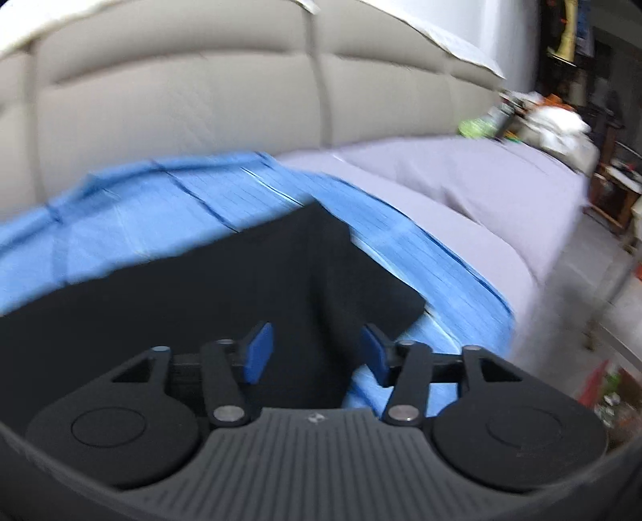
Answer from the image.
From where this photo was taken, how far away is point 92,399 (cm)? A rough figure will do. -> About 5 cm from the camera.
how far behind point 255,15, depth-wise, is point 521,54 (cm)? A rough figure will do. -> The gap is 102 cm.
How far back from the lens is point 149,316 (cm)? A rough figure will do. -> Around 20 cm.
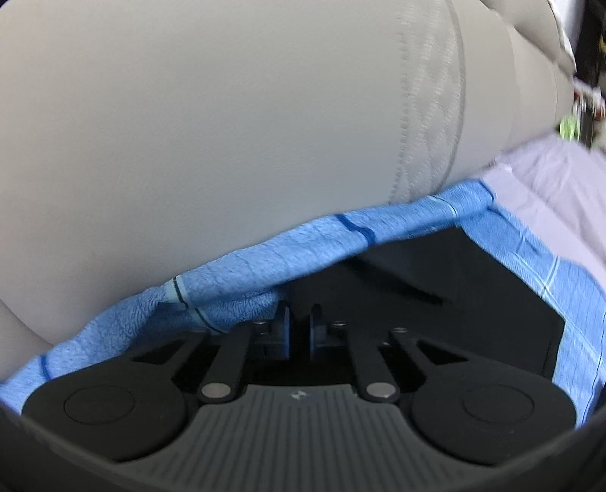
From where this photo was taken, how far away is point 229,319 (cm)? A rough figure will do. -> About 13 cm from the camera.
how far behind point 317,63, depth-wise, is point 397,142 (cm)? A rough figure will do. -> The gap is 5 cm.
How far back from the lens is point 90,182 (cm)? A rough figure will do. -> Around 10 cm.
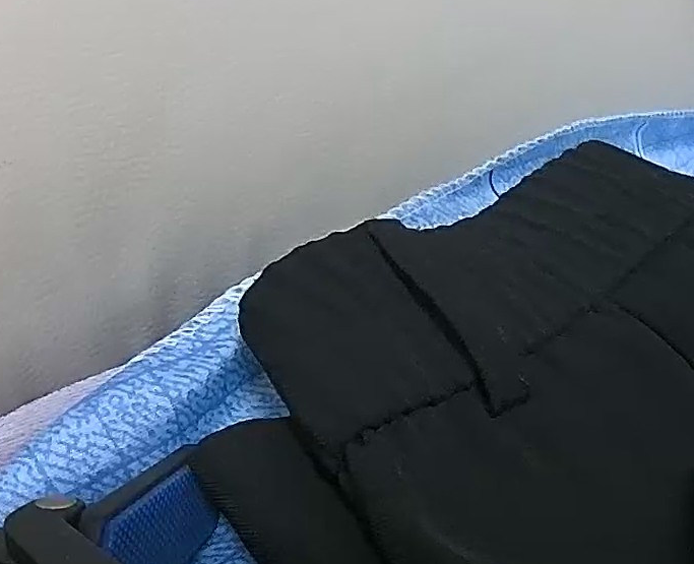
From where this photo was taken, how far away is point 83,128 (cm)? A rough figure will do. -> About 16 cm from the camera.
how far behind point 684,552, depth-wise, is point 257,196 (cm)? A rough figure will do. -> The gap is 8 cm.
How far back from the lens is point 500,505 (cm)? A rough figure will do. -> Around 13 cm.
